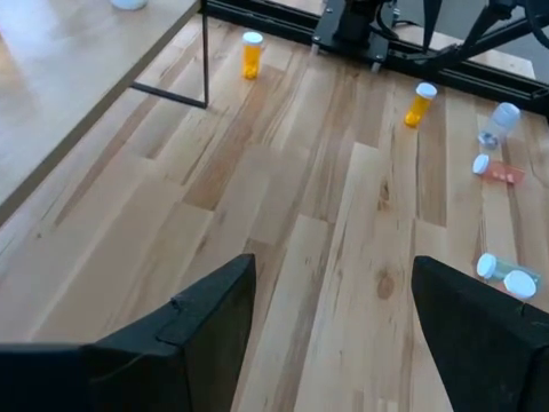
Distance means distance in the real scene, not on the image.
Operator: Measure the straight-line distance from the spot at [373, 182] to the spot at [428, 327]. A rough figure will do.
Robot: 38 cm
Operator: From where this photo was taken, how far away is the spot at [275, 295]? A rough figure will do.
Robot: 36 cm
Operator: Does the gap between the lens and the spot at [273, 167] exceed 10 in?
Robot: Yes
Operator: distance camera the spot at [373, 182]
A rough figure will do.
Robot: 46 cm
